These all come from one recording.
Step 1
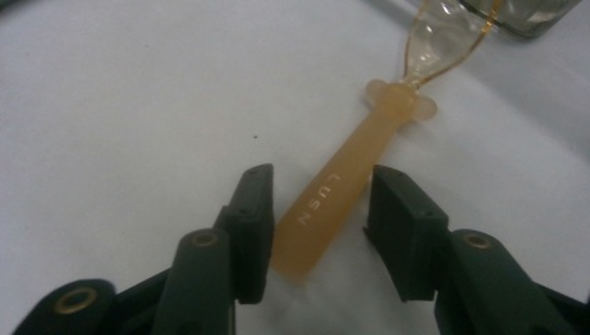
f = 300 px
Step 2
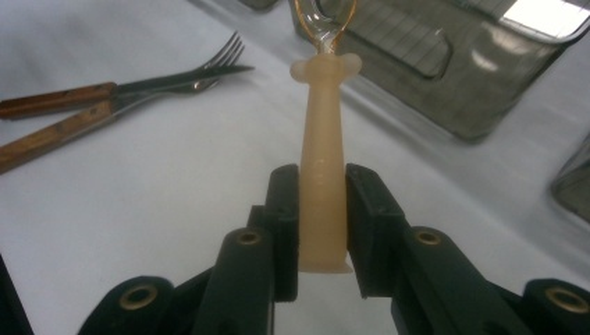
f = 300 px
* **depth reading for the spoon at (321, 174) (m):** 0.084
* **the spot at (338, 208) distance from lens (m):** 0.082
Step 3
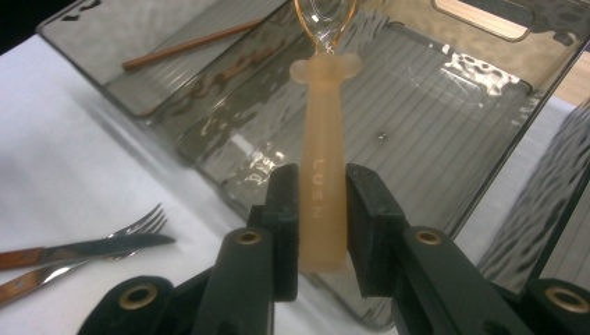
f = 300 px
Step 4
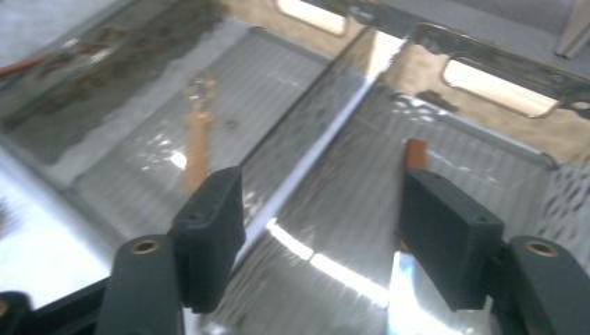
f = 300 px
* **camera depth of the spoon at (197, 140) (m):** 0.264
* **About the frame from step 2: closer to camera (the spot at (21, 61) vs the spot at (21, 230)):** spot at (21, 230)
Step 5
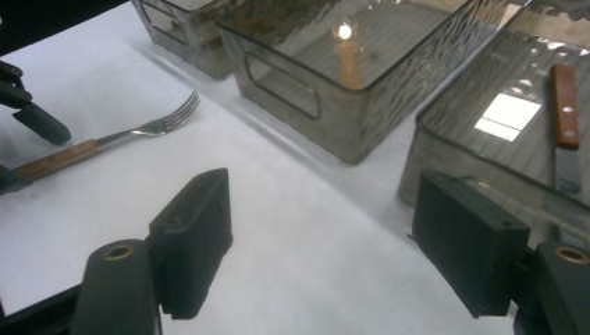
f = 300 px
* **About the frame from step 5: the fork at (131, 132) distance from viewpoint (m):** 0.287
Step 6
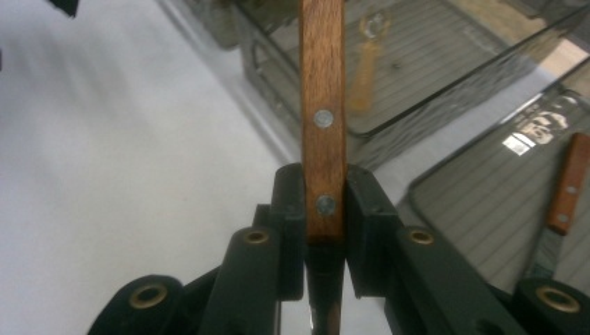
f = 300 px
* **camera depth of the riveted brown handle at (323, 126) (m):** 0.087
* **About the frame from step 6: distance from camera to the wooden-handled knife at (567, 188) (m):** 0.224
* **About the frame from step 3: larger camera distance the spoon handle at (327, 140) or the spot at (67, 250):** spot at (67, 250)
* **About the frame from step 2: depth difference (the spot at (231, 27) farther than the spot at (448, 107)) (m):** 0.082
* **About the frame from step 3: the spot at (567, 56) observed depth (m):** 0.231
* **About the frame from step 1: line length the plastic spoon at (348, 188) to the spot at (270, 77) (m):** 0.057
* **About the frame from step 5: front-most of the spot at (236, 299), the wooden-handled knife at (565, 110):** spot at (236, 299)
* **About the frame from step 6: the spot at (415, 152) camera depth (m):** 0.251
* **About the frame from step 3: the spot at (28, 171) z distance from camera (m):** 0.275
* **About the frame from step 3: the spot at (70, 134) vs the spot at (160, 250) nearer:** spot at (160, 250)
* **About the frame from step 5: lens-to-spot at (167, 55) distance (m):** 0.370
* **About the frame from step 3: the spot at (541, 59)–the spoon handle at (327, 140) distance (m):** 0.266
